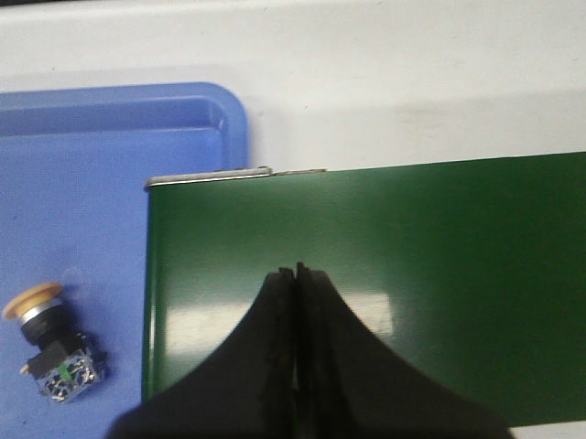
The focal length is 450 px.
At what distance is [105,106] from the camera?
329 mm

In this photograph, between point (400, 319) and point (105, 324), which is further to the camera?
point (105, 324)

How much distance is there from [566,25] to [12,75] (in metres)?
0.446

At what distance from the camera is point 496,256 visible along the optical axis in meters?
0.256

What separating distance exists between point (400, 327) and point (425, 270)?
3.5 centimetres

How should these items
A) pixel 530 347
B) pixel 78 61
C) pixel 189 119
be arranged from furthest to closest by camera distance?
pixel 78 61 > pixel 189 119 > pixel 530 347

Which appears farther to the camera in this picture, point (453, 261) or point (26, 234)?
point (26, 234)

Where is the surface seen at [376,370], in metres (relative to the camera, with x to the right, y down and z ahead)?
(0.013, 0.027, 0.071)

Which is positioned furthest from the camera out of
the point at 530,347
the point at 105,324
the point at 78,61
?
the point at 78,61

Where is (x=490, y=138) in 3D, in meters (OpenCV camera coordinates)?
(0.147, -0.046, 0.339)

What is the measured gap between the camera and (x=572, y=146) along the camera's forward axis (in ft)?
1.099

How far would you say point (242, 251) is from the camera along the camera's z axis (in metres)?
0.263

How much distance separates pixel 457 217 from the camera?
26.2cm

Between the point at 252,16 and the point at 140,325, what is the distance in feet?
0.848

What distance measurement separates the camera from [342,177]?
0.888ft

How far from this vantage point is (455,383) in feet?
0.788

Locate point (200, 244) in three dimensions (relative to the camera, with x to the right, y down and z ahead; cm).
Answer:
(-5.5, 2.7, 26.4)

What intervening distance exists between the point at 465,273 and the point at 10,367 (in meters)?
0.309

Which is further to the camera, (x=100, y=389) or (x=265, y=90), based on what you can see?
(x=265, y=90)

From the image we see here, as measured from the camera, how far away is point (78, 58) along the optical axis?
370mm

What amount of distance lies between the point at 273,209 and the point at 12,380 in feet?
0.727

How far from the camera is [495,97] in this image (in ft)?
1.142

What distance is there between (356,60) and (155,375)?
0.268 m
